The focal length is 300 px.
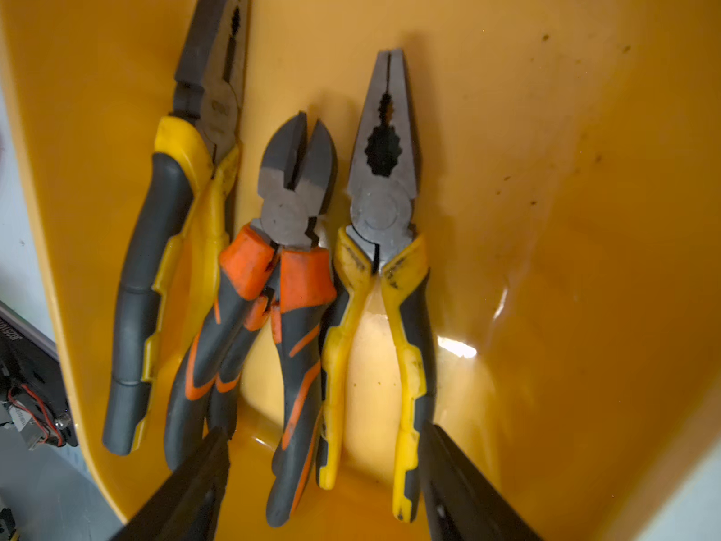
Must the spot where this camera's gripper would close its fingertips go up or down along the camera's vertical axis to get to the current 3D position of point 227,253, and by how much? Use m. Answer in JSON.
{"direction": "up", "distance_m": 0.057}

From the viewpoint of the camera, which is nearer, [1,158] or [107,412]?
[107,412]

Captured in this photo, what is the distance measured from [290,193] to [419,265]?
0.05 meters

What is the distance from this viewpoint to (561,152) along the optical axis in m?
0.10

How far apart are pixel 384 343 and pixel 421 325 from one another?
31mm

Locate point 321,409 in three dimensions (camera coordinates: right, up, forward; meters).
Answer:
(-0.018, -0.056, 0.130)

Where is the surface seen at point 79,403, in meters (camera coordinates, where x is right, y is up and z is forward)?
(-0.122, -0.054, 0.120)

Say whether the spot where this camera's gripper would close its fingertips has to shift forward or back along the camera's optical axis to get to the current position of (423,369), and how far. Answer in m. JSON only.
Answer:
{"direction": "forward", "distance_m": 0.021}

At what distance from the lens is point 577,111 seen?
0.10 m

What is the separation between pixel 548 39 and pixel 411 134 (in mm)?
45

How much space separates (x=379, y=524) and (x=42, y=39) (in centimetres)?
21.1

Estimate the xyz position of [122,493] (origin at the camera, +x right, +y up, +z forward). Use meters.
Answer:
(-0.110, -0.096, 0.129)

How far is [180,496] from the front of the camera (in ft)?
0.20

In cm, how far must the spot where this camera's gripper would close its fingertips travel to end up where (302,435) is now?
3.3

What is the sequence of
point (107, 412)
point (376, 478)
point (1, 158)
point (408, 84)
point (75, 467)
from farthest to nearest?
point (75, 467) → point (1, 158) → point (376, 478) → point (107, 412) → point (408, 84)

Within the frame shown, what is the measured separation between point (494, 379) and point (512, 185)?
6.7 cm

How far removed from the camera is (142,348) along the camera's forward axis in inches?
4.58

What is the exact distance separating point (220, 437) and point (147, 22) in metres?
0.13

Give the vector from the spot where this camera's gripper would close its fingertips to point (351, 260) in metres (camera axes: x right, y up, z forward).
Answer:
(0.005, 0.054, 0.018)

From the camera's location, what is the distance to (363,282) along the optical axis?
0.12m

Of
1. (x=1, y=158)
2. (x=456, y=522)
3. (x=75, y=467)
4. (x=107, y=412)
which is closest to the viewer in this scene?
(x=456, y=522)

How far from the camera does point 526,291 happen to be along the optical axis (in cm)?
11.2

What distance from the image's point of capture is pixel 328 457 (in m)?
0.14

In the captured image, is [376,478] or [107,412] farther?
[376,478]

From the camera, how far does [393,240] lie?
0.350 feet

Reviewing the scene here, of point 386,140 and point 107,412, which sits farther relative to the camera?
point 107,412

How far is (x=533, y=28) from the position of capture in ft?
0.31
